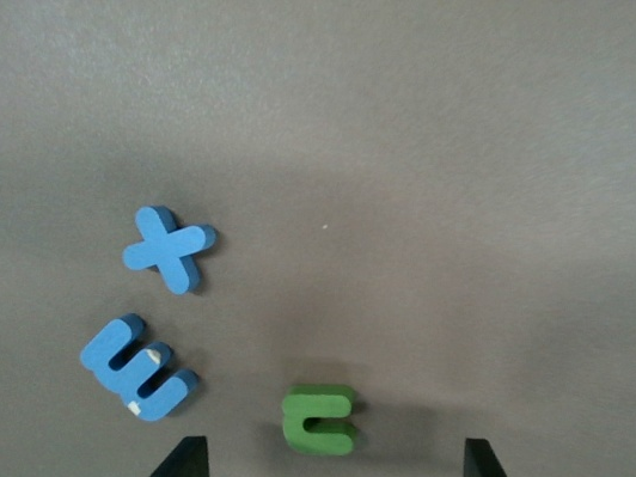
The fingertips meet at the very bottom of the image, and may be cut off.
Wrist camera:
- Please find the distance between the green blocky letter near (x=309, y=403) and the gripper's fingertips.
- 2.7 centimetres
